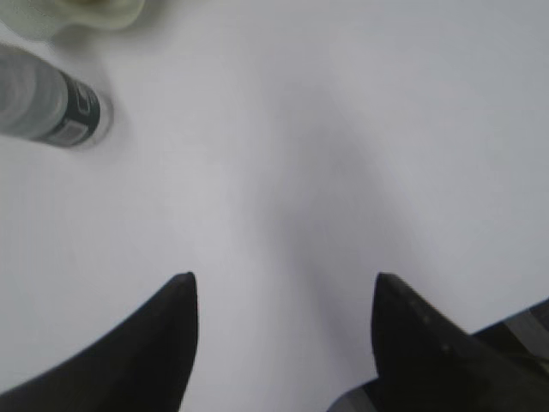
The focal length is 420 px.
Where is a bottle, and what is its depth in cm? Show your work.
Location: (48, 107)
Opposite edges: (42, 142), (58, 70)
Apparent size = sqrt((58 - 42)^2 + (142 - 70)^2) = 74 px
Real size ≈ 5.1 cm
Depth = focal length * real size / apparent size = 420 * 5.1 / 74 = 28.9 cm
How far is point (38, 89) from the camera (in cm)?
26.2
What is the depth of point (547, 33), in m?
0.369
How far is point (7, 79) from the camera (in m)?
0.244
